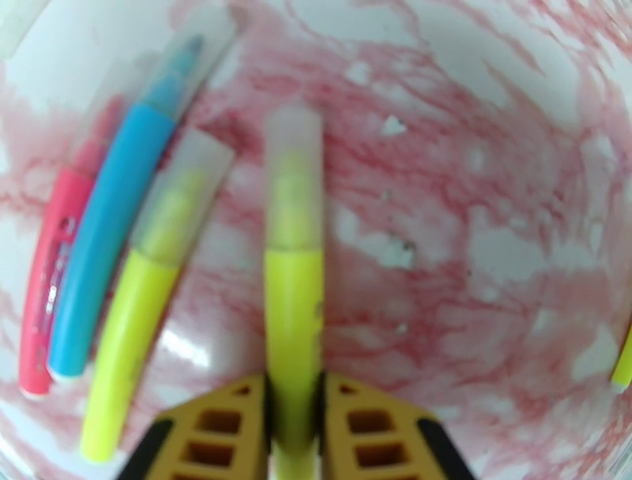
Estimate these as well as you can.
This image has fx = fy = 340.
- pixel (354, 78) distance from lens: 0.090 m
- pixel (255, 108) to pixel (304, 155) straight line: 0.023 m
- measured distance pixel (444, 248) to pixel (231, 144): 0.070 m
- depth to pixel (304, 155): 0.082 m
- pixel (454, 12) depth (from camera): 0.089 m
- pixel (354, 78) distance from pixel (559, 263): 0.101 m
